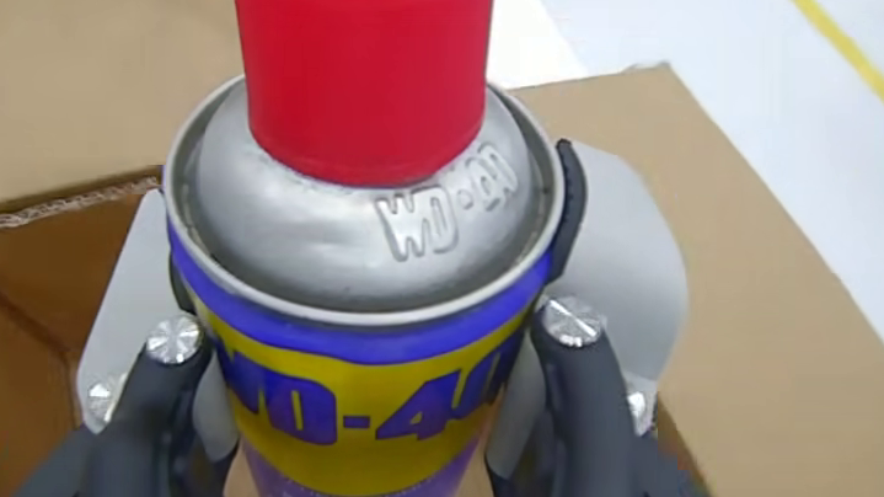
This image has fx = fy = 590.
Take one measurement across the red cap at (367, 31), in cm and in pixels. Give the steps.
True size ≈ 3.1 cm
Opposite edges: (240, 31), (488, 31)
Apparent size = 488 - 240 = 248 px
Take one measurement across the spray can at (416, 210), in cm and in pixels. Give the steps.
True size ≈ 6.0 cm
Opposite edges: (179, 272), (560, 174)
Apparent size = √((560 - 179)² + (272 - 174)²) = 393 px
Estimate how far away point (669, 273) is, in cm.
9.2
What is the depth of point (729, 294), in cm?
23.0
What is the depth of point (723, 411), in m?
0.204
